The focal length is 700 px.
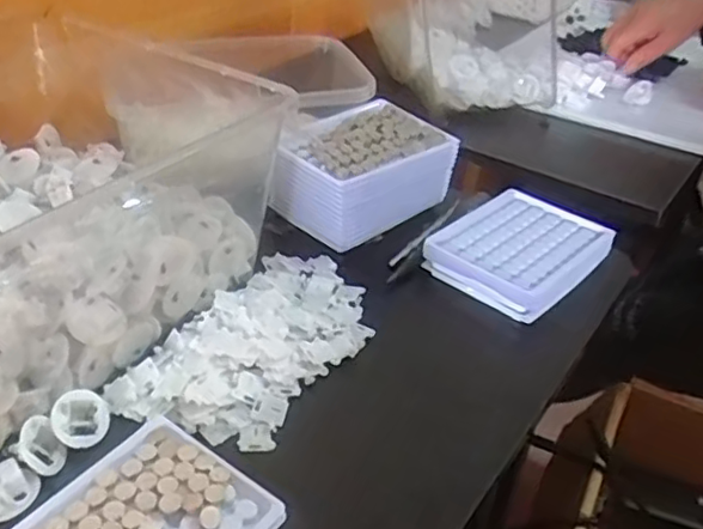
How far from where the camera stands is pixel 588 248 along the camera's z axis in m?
0.569

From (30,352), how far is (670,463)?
607 millimetres

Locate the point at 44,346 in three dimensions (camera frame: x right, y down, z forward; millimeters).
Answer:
(-184, 49, 413)

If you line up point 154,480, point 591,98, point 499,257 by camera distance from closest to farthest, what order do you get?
point 154,480 < point 499,257 < point 591,98

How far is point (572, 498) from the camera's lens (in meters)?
0.614

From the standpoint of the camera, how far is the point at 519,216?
0.598 m

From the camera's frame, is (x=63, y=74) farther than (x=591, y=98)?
No

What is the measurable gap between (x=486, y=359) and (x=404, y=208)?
0.161 metres

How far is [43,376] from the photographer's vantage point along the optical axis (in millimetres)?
413

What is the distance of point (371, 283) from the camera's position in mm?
536

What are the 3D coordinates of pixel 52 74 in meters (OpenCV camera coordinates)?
(-0.258, -0.163, 0.589)

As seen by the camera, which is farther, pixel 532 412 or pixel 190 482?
pixel 532 412

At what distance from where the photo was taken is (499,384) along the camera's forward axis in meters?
0.473

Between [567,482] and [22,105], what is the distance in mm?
584

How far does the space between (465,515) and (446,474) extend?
0.030 m

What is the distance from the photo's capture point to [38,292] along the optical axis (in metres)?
0.420

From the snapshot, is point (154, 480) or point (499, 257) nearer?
point (154, 480)

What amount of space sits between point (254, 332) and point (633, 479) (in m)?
0.459

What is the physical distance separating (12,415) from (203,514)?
13.1 cm

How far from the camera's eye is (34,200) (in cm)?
48.0

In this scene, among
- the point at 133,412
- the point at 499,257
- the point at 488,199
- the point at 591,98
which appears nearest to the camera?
the point at 133,412

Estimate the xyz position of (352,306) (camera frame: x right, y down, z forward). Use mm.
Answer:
(0, 31, 512)

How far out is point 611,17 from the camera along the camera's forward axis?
1178 mm
